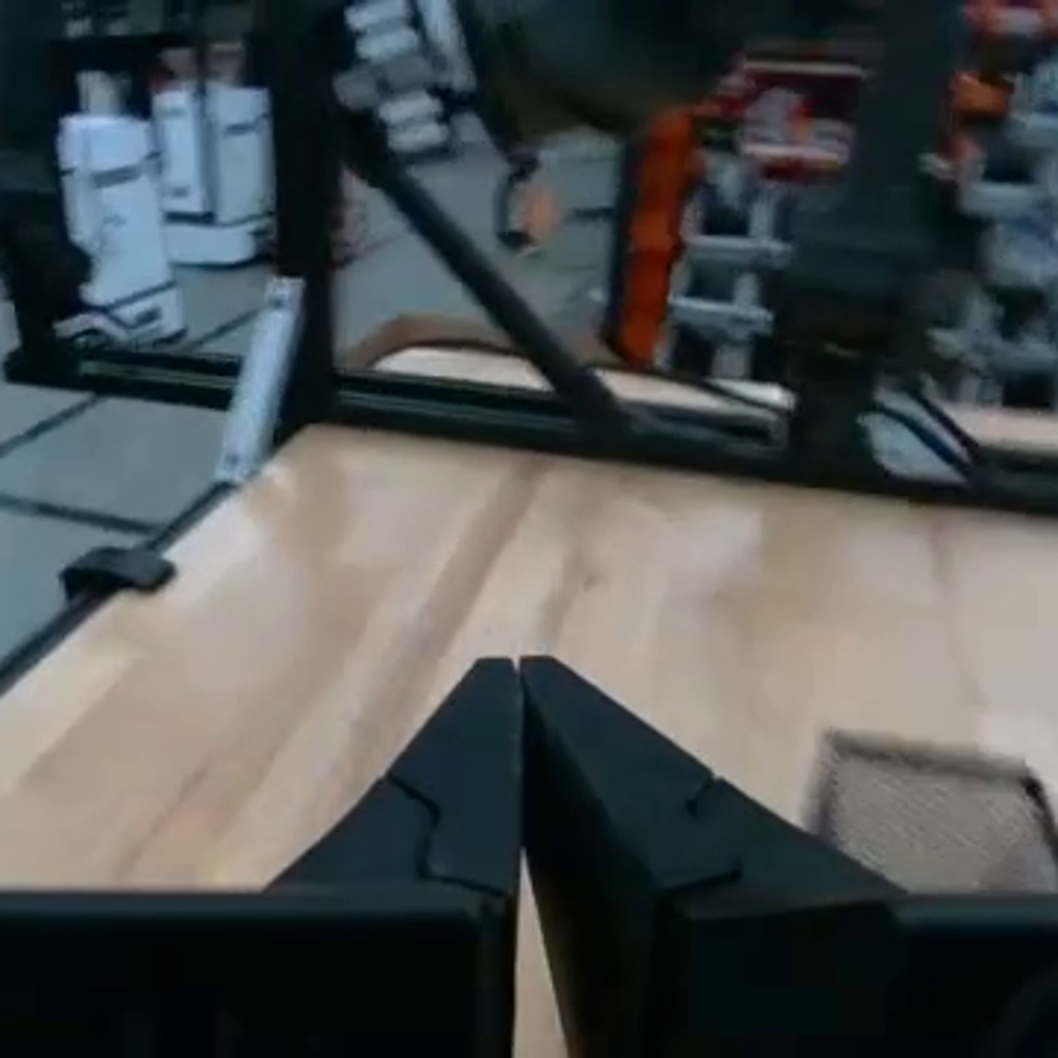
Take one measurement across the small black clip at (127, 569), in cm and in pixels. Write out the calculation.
Real size ≈ 6.0 cm
Edge pixels: (62, 575), (170, 566)
Size in the image = √((170 - 62)² + (575 - 566)²) = 108 px
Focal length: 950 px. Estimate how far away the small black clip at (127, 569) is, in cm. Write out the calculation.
Depth = focal length × real size / size in the image = 950 × 6.0 / 108 = 52.8 cm
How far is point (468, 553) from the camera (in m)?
0.537
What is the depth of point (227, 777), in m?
0.384
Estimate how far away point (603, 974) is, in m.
0.070
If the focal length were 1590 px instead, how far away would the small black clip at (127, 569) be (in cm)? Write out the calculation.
Depth = focal length × real size / size in the image = 1590 × 6.0 / 108 = 88.3 cm
